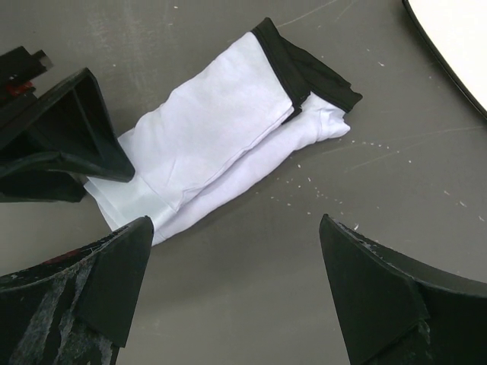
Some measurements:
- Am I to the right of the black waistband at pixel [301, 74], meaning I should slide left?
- no
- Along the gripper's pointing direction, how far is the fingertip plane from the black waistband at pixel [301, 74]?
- approx. 5.8 inches
